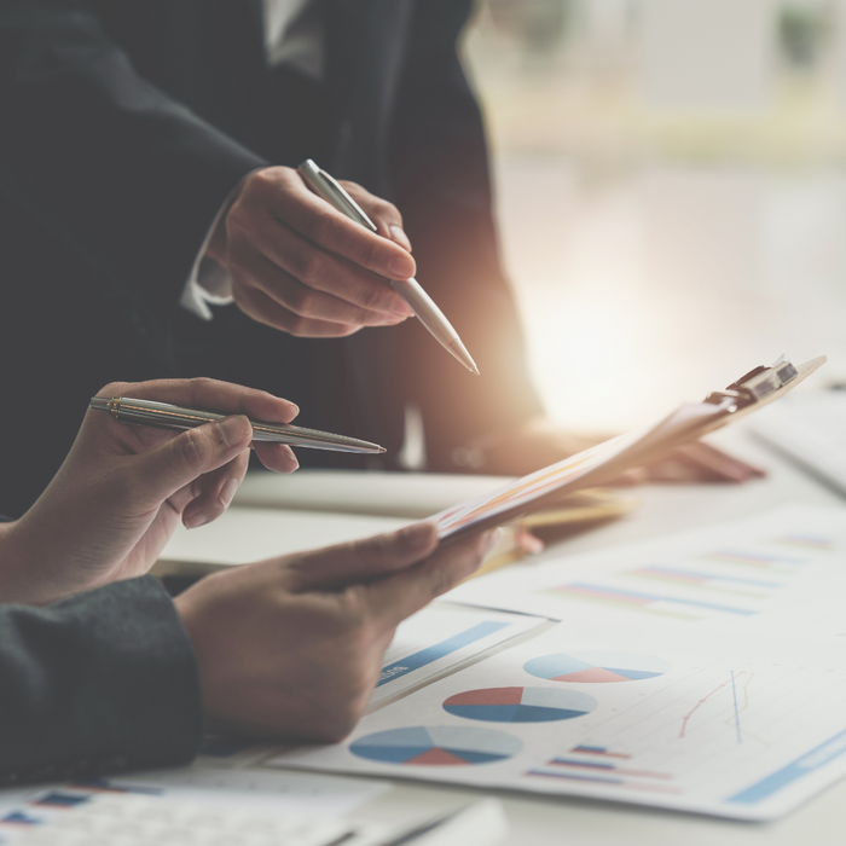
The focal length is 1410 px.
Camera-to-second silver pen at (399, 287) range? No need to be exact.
700 millimeters.
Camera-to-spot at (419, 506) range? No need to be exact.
924 millimeters.
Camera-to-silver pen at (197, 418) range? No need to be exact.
638 millimeters.
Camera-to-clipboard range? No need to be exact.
564 millimeters.
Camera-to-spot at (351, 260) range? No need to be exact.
700 millimeters.
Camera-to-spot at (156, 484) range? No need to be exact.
631 millimeters.
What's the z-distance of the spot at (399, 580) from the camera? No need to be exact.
565 millimeters.
